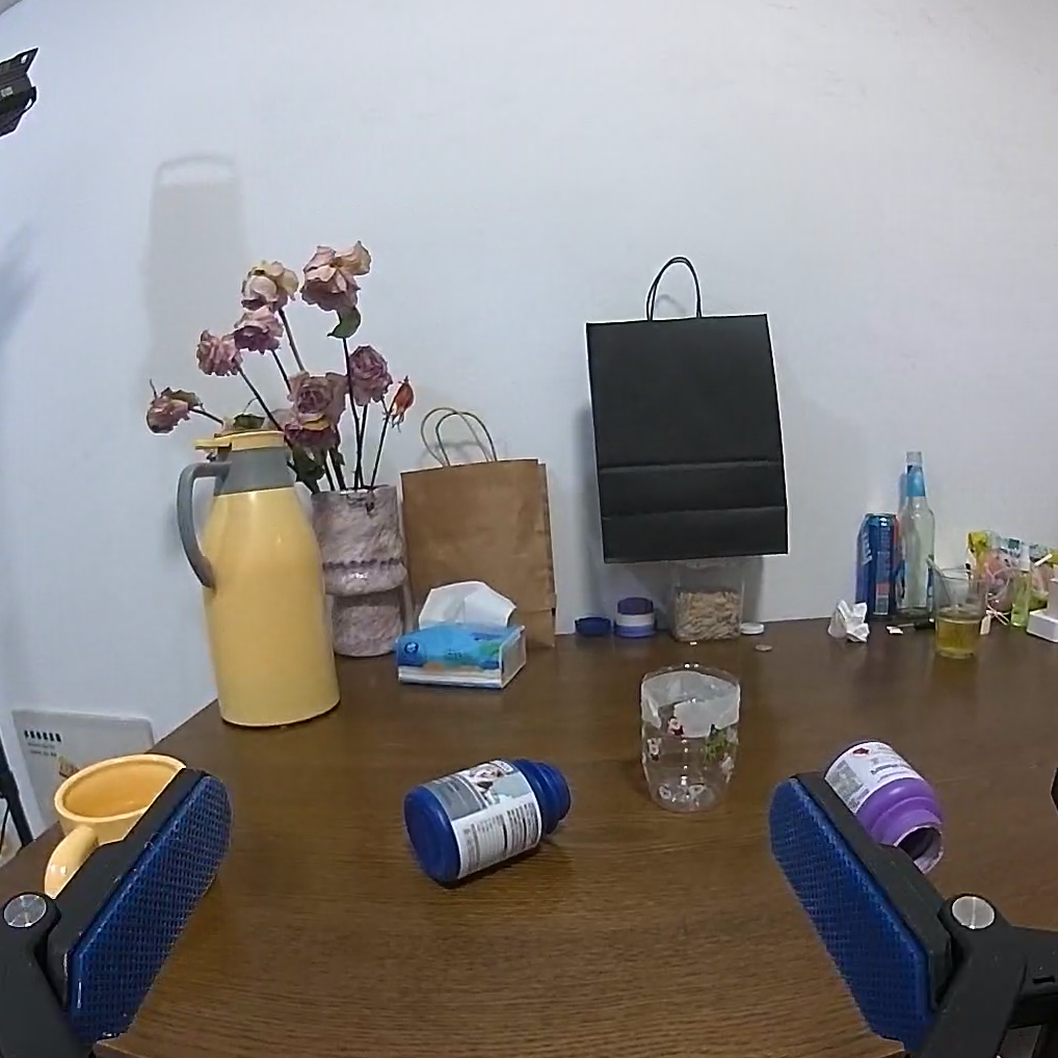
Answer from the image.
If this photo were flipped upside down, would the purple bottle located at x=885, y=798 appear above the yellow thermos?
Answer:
Yes.
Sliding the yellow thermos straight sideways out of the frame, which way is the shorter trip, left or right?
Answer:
Left.
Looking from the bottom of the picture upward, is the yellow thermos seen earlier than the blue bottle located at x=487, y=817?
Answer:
No.
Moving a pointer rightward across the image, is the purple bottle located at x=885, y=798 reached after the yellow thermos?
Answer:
Yes.
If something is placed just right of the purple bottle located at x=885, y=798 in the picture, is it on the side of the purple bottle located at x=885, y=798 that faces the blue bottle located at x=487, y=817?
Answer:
No.
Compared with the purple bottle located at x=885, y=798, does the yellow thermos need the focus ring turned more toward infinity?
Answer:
Yes.
